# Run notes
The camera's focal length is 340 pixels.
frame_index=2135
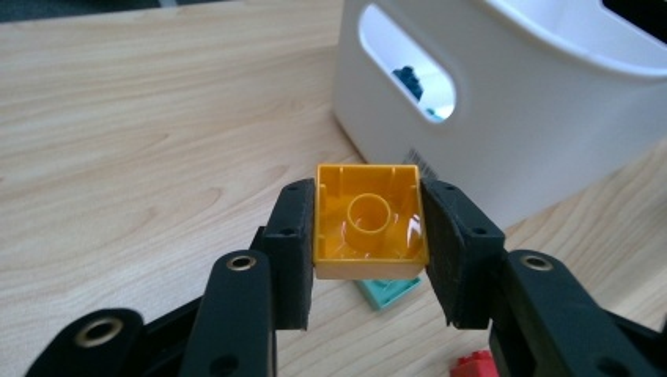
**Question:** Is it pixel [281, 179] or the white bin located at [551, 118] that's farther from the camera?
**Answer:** Pixel [281, 179]

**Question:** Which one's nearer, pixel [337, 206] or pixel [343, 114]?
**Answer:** Pixel [337, 206]

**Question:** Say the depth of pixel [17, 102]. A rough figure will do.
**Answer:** Approximately 25 cm

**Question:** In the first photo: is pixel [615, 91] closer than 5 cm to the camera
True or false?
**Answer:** False

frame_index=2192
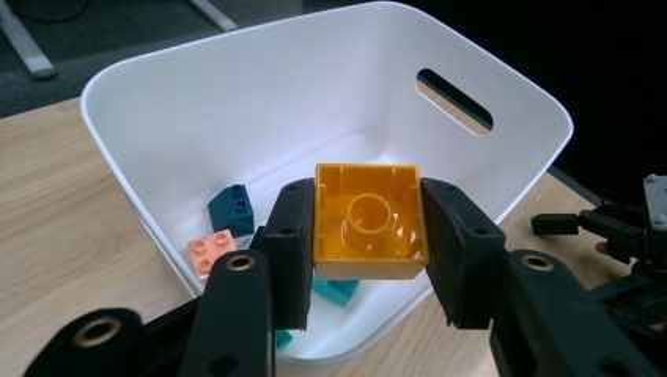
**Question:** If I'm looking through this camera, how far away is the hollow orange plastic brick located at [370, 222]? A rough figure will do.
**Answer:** Approximately 10 cm

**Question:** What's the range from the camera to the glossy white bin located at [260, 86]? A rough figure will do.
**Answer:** Approximately 25 cm

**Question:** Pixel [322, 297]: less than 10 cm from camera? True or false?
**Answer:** False

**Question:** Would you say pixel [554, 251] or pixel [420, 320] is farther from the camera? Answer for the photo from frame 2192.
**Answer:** Pixel [554, 251]

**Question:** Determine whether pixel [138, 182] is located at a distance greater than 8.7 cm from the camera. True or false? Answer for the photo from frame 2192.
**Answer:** True

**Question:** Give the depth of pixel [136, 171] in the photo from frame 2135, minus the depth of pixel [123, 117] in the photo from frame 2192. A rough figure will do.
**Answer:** 5 cm

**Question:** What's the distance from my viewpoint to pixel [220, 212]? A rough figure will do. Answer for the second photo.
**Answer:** Approximately 27 cm

